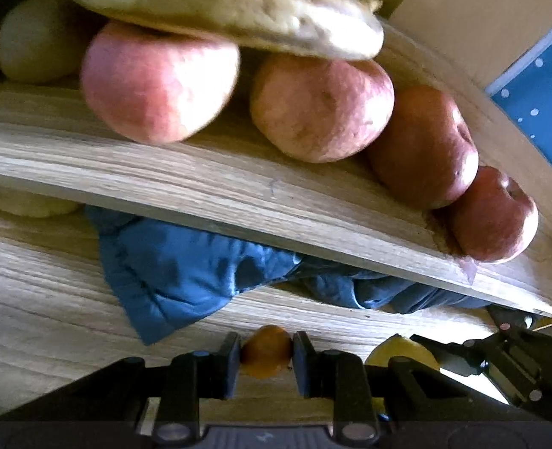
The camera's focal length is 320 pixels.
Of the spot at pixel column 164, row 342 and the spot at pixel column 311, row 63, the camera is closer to the spot at pixel column 311, row 63.
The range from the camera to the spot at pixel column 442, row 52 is 6.2 inches.
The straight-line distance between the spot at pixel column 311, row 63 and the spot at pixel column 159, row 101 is 2.4 inches.
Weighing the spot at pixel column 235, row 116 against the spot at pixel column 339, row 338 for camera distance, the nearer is the spot at pixel column 235, row 116.
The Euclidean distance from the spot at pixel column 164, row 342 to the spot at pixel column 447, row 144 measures 7.2 inches.
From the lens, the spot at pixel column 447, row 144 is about 5.5 inches away.
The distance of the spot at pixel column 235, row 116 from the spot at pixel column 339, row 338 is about 6.0 inches.
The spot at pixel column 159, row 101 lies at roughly 3.8 inches from the camera.
